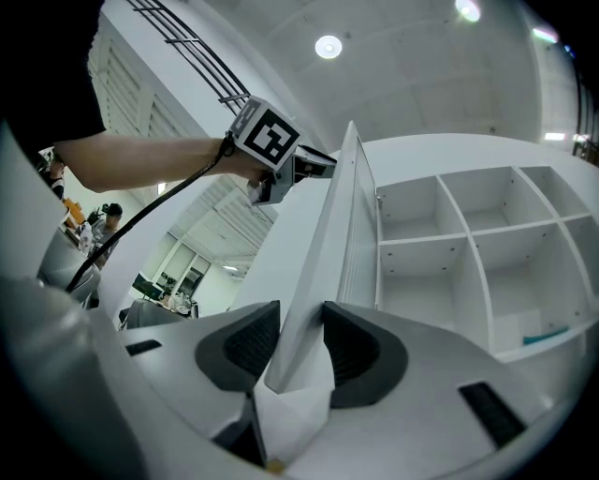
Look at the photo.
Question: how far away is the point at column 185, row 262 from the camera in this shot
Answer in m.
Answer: About 5.015 m.

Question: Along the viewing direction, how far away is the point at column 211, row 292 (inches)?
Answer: 214.4 in, roughly.

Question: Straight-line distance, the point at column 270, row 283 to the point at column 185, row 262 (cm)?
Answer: I'd say 629.0 cm.

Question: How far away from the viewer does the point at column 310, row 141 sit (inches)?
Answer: The depth is 132.4 in.

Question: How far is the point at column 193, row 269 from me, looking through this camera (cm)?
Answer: The point at column 193, row 269 sits about 527.4 cm away.

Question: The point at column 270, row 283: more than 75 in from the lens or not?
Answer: No.

